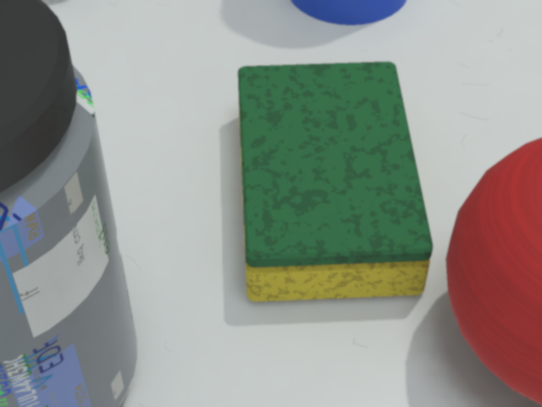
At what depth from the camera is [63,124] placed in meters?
0.201

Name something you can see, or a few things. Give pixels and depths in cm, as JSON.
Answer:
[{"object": "sponge", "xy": [329, 183], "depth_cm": 30.6}]

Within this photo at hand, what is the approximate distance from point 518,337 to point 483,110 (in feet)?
0.457

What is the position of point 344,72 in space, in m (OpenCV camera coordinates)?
(0.026, -0.046, 0.340)

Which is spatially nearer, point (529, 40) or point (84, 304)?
point (84, 304)

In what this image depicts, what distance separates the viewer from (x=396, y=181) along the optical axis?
30.6cm

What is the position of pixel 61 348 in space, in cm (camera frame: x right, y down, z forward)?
(-5.1, 3.5, 23.3)

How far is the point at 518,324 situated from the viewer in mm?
242

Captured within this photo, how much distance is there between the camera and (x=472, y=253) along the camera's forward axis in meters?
0.253

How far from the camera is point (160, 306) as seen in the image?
0.304 m

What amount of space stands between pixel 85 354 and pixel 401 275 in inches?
4.08

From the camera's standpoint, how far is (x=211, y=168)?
343 millimetres

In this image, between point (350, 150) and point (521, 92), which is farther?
point (521, 92)

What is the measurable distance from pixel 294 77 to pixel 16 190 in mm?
160

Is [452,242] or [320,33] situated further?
[320,33]

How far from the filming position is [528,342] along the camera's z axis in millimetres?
242

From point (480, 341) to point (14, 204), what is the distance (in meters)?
0.129

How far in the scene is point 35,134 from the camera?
191mm
